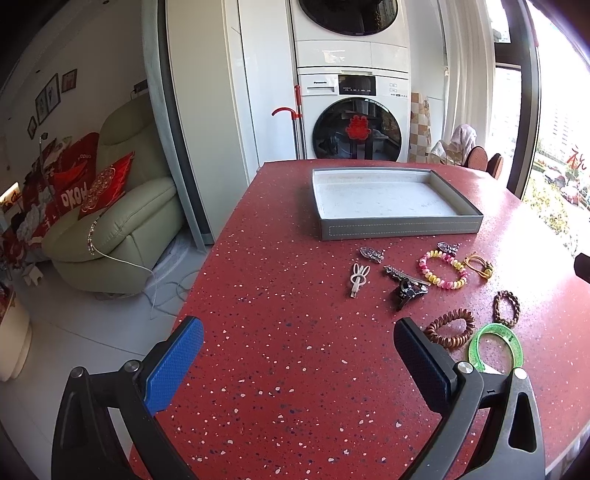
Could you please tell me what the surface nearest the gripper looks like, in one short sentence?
It is a red tabletop with small light and dark speckles.

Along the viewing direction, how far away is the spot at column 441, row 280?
9.3 inches

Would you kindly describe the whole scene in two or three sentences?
A gripper reaches over a speckled red table holding a shallow tray and a scattering of bracelets, hair ties and clips. Behind it are white stacked laundry machines, with a pale green armchair and red cushions to the left. Daylight comes in through a large window on the right.

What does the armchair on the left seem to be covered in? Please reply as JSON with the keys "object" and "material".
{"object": "armchair", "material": "leather or imitation leather"}

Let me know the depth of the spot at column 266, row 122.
42.1 inches

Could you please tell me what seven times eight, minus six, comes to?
It comes to 50.

